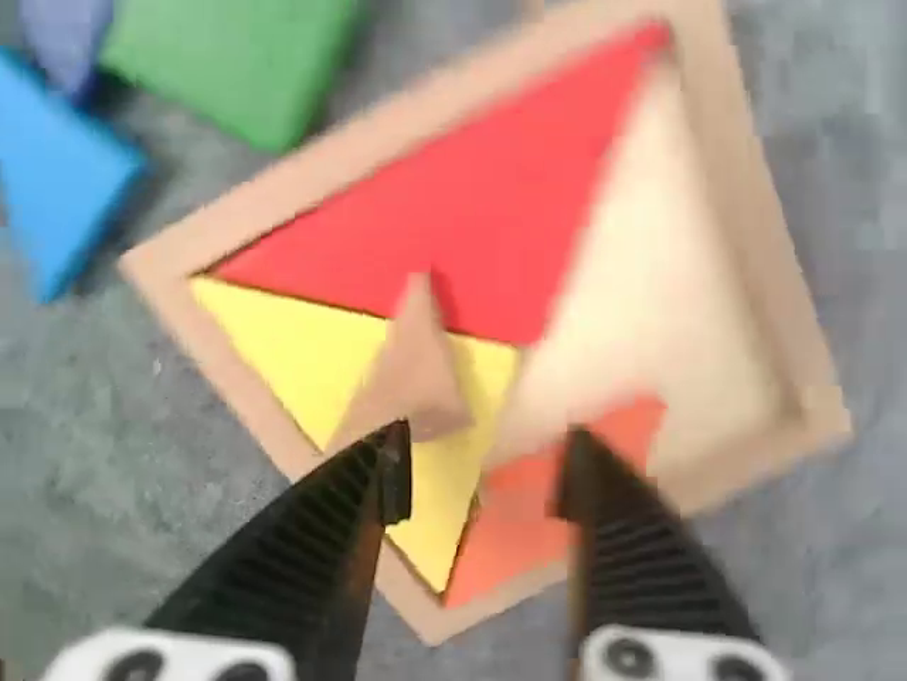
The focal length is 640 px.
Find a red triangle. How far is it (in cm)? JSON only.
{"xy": [483, 212], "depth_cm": 13.0}
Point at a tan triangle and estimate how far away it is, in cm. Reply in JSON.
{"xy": [411, 383], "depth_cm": 13.9}
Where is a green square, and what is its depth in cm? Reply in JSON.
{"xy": [252, 64], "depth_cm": 11.5}
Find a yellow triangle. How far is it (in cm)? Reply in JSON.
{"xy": [313, 351], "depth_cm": 13.6}
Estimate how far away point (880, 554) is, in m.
0.190
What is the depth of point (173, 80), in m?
0.114
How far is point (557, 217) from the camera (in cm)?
13.3
